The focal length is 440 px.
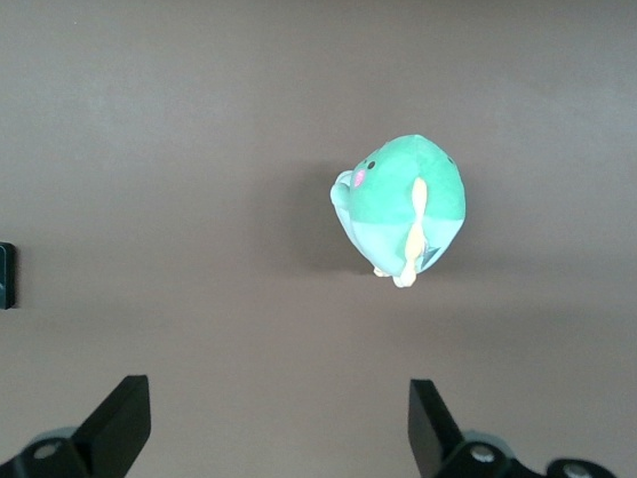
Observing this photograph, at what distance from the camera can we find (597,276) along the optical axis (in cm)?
55.3

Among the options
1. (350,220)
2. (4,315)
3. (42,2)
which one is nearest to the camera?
(350,220)

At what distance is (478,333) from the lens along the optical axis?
0.566 metres

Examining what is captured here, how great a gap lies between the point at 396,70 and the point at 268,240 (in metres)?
0.256

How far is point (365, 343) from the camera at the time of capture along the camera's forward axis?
1.871 feet

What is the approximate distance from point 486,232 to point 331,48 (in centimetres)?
29.2

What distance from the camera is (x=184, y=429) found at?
0.592 meters

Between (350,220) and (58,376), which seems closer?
(350,220)

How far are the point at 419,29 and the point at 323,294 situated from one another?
1.112 feet

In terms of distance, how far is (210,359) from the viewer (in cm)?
57.7

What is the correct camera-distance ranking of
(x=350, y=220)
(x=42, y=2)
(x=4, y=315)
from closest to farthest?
1. (x=350, y=220)
2. (x=42, y=2)
3. (x=4, y=315)

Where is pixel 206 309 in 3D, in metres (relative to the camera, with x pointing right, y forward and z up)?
(-0.143, 0.567, -0.090)

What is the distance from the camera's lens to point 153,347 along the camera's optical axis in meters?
0.575

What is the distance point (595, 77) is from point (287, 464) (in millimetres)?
622

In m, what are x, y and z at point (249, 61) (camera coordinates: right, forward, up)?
(-0.082, 0.519, 0.212)

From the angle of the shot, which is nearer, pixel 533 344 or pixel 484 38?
pixel 484 38

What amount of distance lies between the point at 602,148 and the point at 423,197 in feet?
1.041

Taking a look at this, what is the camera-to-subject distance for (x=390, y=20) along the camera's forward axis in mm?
510

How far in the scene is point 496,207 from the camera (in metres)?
0.542

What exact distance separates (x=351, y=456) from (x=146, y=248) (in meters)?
0.383

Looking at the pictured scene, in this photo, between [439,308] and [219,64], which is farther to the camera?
[439,308]

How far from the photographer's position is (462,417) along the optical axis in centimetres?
58.2

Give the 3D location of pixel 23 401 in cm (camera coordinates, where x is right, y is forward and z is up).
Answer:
(-39.7, 59.0, -21.9)
